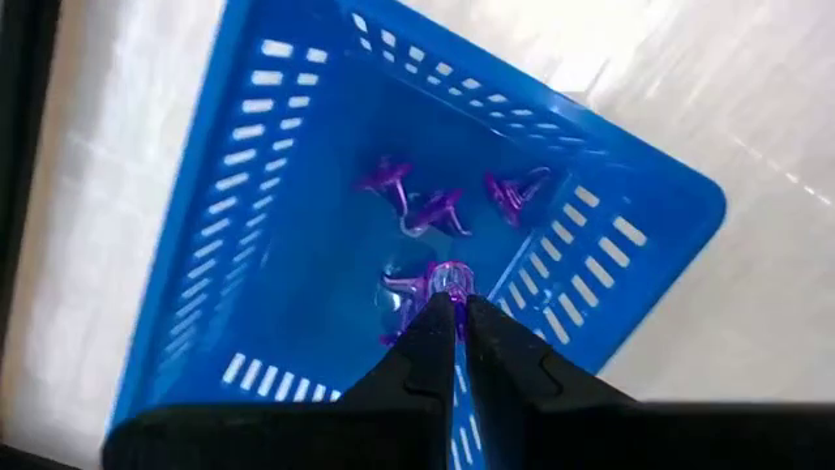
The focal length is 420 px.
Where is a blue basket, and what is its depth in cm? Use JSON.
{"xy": [346, 84], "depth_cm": 13.0}
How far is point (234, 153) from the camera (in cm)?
10.1
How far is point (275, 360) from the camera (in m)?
0.173
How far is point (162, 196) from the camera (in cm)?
15.5
